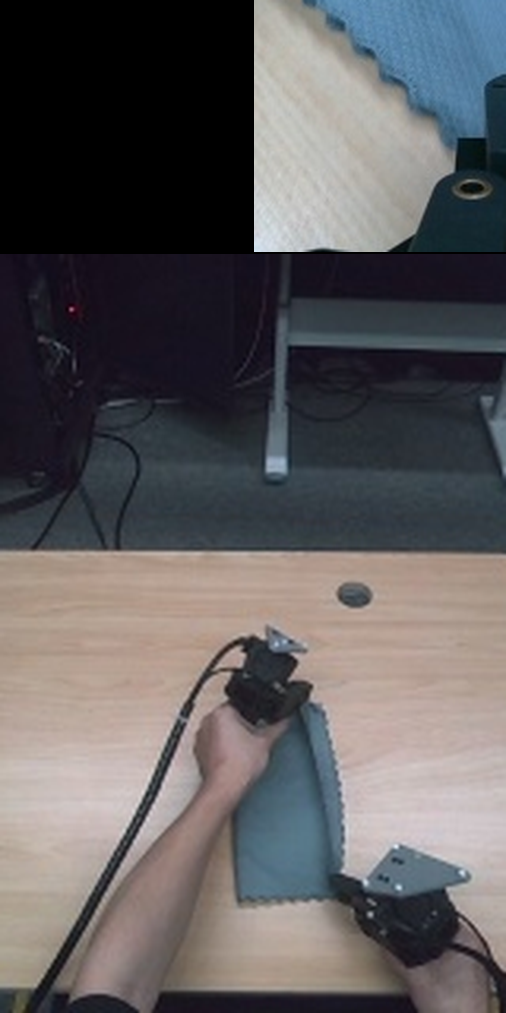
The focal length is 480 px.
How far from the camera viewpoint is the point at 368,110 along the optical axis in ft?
0.431

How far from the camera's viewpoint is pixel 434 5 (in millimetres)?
144

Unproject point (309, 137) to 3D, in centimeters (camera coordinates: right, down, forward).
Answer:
(-1.7, 0.3, 13.1)

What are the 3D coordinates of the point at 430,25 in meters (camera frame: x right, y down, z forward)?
(0.015, -0.030, 0.141)

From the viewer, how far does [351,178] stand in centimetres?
12.2

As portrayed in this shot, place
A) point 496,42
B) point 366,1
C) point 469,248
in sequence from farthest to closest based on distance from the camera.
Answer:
point 366,1
point 496,42
point 469,248

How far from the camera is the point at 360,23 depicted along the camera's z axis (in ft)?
0.480

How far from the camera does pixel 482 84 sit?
0.376ft

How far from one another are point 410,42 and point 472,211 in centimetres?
8.2

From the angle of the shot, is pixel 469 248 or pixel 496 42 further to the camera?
pixel 496 42

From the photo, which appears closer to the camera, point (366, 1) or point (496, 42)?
point (496, 42)

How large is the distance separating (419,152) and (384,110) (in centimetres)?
1.6

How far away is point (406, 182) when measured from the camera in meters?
0.119

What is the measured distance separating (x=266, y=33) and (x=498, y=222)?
0.110 meters

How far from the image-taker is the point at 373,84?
0.136 m

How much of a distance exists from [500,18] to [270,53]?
0.068 meters

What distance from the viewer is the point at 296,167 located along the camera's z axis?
0.127 m

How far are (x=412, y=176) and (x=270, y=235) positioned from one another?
0.115ft

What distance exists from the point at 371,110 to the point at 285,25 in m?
0.043

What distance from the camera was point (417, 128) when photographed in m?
0.126

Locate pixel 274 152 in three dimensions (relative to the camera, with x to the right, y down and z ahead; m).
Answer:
(-0.026, 0.006, 0.131)

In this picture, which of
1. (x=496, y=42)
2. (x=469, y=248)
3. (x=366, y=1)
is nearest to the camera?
(x=469, y=248)
